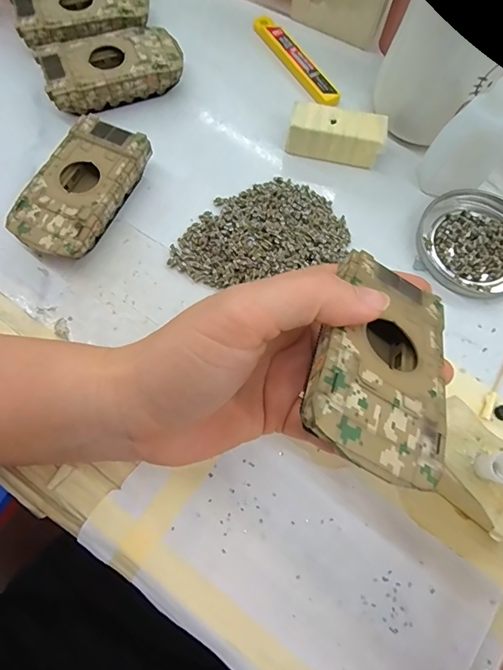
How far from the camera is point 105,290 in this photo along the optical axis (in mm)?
260

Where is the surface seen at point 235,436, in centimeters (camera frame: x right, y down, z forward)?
(-0.7, 4.5, 18.6)

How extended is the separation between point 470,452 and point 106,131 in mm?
286

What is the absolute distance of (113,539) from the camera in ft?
0.697

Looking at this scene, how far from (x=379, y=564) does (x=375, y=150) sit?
10.07 inches

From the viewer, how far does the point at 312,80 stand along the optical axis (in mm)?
320

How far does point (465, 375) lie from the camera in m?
0.252

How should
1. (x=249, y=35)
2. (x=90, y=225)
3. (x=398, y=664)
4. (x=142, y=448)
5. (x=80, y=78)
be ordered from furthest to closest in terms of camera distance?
(x=249, y=35)
(x=80, y=78)
(x=90, y=225)
(x=398, y=664)
(x=142, y=448)

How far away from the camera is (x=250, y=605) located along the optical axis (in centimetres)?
20.7

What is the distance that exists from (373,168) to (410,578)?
0.862ft

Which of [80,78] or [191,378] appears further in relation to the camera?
[80,78]

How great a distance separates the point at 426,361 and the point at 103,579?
329 mm

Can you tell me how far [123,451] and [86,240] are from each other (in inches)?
5.48

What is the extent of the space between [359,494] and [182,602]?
4.15 inches

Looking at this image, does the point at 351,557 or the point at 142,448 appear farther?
the point at 351,557

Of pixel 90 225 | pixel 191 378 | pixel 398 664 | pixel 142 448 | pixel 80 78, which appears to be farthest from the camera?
pixel 80 78

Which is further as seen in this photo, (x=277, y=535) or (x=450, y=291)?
(x=450, y=291)

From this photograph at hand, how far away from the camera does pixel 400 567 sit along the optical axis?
0.214 meters

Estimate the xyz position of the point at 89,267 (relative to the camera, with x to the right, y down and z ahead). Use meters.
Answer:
(-0.104, -0.043, 0.266)

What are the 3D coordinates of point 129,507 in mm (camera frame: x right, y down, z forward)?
(-64, 90, 217)

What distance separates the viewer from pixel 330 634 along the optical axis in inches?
7.96

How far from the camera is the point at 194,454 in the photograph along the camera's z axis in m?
0.175

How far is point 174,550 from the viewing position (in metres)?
0.212
